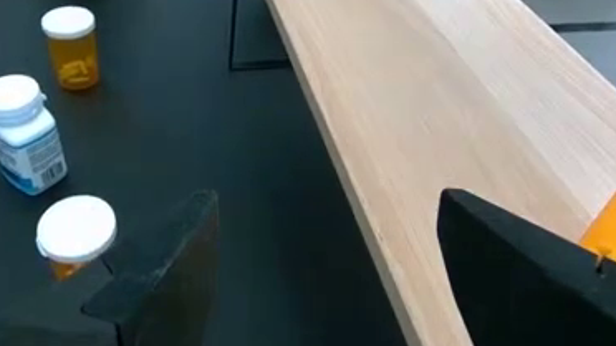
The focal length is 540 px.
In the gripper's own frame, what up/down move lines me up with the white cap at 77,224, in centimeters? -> Go 11.4 cm down.
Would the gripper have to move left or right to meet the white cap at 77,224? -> My answer: left.
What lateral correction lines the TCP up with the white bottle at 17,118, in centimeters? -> From here, 19.1 cm left.
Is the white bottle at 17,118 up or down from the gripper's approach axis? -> It's down.
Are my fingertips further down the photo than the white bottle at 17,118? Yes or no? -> Yes.
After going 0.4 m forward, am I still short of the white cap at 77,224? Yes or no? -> No.
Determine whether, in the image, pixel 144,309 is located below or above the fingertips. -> In the image, pixel 144,309 is below the fingertips.
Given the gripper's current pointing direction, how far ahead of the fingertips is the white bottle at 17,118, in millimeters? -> Still 251 mm.
